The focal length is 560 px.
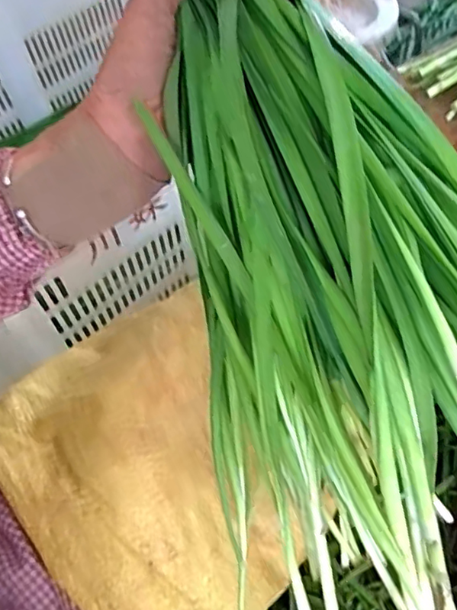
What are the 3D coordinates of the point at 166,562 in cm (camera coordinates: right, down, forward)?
(-3.4, 14.5, 32.4)

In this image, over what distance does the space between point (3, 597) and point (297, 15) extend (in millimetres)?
351

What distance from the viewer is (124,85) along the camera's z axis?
10.14 inches

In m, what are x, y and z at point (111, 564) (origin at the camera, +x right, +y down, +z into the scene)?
(-0.063, 0.143, 0.319)

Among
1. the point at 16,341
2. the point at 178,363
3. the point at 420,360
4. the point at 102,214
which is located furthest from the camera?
the point at 16,341

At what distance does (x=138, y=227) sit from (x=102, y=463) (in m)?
0.311

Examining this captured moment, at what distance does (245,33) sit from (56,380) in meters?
0.269

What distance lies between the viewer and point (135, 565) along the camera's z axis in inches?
12.58

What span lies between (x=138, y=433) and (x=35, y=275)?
0.109 meters

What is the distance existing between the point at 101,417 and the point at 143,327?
2.72 inches

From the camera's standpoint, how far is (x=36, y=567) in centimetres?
33.8

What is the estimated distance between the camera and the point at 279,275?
0.757ft

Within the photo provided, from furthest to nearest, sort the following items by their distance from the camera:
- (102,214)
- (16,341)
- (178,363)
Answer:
1. (16,341)
2. (178,363)
3. (102,214)

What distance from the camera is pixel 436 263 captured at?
8.55 inches

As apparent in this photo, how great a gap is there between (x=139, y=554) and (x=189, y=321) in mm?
141

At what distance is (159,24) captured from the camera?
25.1 cm

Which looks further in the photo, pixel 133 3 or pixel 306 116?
pixel 133 3

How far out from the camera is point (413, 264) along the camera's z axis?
0.693 feet

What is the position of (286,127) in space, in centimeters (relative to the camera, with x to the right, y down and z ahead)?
(2.4, -7.4, 23.0)

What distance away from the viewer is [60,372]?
0.409 meters

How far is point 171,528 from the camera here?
0.326m

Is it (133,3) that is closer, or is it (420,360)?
(420,360)

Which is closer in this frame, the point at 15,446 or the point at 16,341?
the point at 15,446
